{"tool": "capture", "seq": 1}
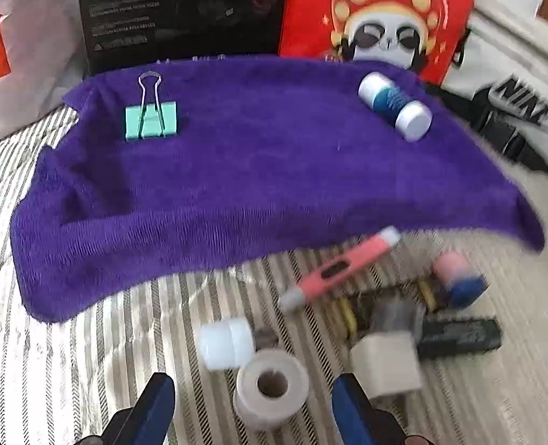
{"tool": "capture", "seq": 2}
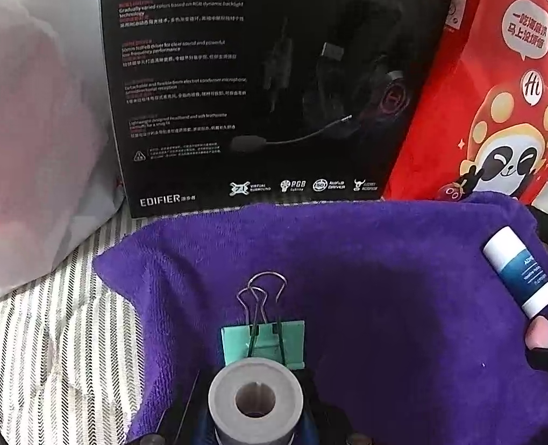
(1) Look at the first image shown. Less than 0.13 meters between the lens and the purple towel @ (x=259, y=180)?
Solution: no
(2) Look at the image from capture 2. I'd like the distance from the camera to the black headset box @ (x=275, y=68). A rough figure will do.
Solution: 0.18 meters
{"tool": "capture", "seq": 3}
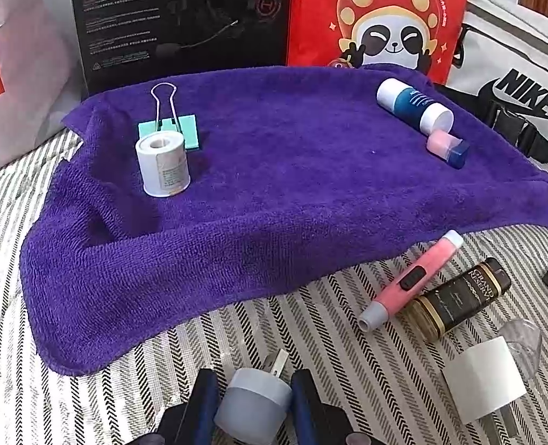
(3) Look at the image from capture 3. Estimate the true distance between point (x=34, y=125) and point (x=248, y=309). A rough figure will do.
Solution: 0.27 meters
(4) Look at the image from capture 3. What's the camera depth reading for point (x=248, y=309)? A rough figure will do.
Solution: 0.14 meters
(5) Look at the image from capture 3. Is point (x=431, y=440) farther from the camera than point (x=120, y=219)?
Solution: no
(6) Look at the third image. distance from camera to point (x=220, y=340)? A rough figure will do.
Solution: 0.13 meters
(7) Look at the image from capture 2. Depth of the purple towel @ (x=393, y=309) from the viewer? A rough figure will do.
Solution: 0.20 meters
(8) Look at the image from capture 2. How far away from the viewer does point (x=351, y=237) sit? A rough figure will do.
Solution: 0.22 meters
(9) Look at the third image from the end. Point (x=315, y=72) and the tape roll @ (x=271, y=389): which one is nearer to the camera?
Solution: the tape roll @ (x=271, y=389)
